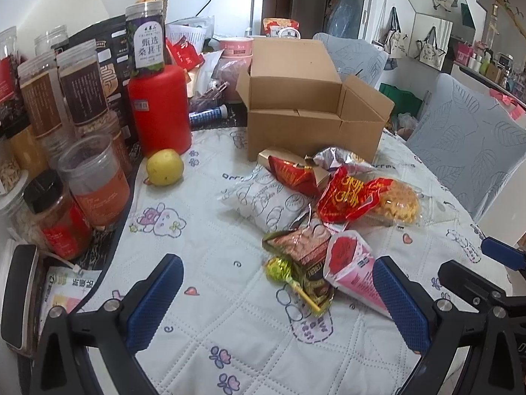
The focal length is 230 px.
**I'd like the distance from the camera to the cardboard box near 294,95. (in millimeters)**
around 535 millimeters

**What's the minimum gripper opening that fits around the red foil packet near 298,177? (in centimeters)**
around 3.0 centimeters

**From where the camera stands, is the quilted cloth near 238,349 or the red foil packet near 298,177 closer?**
the quilted cloth

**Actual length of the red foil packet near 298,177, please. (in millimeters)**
around 61 millimeters

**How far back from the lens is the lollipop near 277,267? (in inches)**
around 8.7 inches

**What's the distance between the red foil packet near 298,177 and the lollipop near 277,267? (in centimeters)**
around 10.8 centimeters

